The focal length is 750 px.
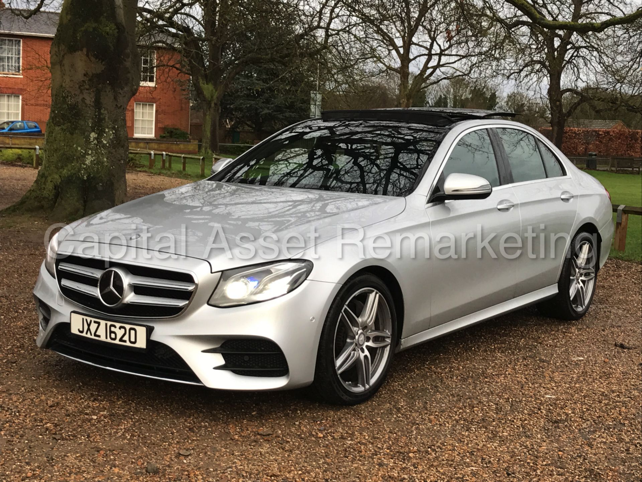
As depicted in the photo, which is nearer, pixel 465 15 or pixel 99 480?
pixel 99 480

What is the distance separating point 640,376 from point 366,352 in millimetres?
2236

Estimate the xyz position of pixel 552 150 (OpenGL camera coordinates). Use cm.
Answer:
(202, 79, -651)

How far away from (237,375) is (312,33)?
12945 millimetres

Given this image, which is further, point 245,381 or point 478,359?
point 478,359

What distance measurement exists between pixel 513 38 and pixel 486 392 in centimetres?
1120

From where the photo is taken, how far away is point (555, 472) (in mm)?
3600

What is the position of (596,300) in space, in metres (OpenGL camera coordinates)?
(2.86, -0.62, -7.77)

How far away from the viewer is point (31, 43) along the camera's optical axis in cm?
4278

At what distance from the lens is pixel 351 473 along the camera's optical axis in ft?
11.3

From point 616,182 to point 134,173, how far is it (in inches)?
990

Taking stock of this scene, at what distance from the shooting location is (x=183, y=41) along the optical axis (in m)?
21.3

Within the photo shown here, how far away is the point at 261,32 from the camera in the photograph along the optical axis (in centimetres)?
1608

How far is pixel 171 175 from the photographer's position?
23719mm

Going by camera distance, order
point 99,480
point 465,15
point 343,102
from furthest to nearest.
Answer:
1. point 343,102
2. point 465,15
3. point 99,480

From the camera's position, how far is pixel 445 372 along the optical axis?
504cm

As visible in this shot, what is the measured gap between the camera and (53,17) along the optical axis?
44656mm

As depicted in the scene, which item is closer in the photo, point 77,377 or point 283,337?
point 283,337

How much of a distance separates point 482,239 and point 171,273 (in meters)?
2.33

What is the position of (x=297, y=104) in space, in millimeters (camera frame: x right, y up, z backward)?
(-1261, 7204, -39375)

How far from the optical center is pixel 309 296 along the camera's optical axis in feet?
12.4

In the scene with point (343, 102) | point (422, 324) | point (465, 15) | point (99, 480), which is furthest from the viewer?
point (343, 102)

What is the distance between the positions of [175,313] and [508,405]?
6.88 ft
